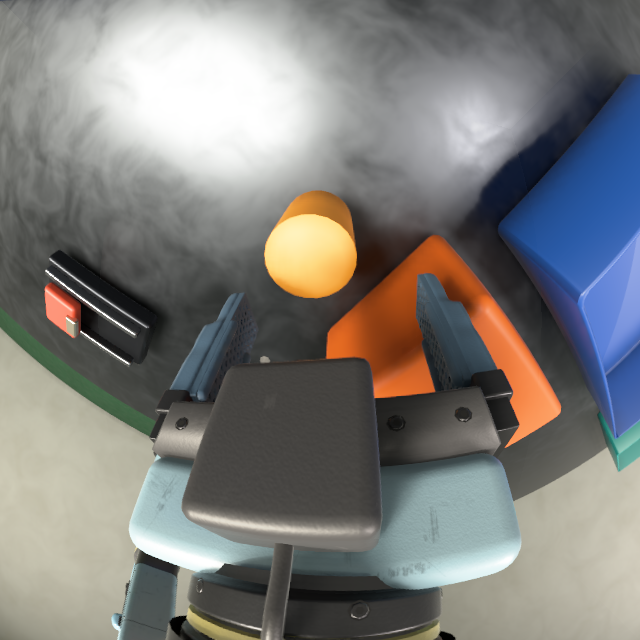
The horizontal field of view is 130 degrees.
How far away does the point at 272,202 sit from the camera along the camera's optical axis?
0.233 metres

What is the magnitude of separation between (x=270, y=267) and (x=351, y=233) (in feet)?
0.190

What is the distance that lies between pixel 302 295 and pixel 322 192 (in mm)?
93

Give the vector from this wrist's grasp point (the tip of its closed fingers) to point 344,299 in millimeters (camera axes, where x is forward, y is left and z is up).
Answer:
(132, -18, 12)

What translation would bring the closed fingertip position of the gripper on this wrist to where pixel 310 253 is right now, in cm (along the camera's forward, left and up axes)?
(1.2, 1.3, 3.1)

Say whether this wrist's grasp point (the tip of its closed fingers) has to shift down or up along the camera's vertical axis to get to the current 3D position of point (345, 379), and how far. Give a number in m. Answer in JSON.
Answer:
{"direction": "down", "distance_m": 0.020}

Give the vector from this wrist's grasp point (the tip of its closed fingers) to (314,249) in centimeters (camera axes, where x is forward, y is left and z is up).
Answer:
(1.0, 1.0, 3.3)

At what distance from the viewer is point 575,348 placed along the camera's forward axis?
0.802 feet

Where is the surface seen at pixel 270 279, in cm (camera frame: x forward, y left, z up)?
(28.1, 5.0, 4.1)

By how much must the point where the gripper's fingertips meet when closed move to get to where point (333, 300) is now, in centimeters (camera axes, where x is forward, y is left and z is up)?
(13.4, -0.7, 1.1)

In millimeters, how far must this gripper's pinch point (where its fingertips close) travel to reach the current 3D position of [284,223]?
57

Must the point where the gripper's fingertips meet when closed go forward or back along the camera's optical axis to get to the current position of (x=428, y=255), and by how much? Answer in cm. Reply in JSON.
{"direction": "forward", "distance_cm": 6.1}

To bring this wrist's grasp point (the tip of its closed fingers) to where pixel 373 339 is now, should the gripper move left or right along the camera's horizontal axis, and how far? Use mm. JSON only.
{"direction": "right", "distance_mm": 36}

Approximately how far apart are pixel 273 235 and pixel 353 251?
51mm

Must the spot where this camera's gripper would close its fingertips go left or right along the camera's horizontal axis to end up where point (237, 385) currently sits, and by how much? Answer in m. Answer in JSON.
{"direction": "left", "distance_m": 0.023}

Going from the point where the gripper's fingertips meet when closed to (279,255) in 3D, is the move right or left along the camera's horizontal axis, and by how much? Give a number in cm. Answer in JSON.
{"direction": "left", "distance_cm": 3.2}

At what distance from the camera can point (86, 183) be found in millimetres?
212

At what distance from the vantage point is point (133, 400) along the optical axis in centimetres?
45.3

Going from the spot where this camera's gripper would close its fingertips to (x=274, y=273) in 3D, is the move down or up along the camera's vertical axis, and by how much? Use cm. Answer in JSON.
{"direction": "up", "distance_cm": 2.1}

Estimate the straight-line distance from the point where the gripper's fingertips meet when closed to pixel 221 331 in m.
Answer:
0.063
